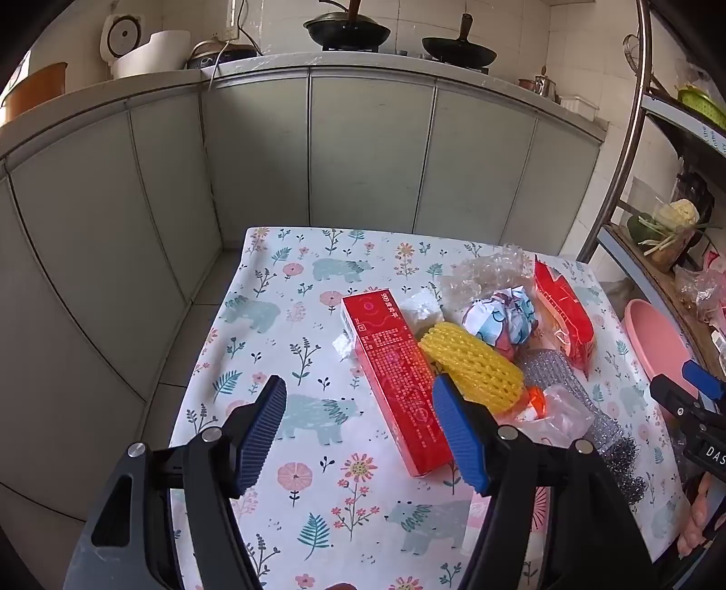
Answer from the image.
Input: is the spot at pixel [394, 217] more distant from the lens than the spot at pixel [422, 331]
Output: yes
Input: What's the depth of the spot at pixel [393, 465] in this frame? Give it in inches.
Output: 6.5 inches
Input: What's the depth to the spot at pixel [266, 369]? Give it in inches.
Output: 8.3 inches
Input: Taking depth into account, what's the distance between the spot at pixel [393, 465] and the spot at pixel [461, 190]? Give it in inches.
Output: 39.1 inches
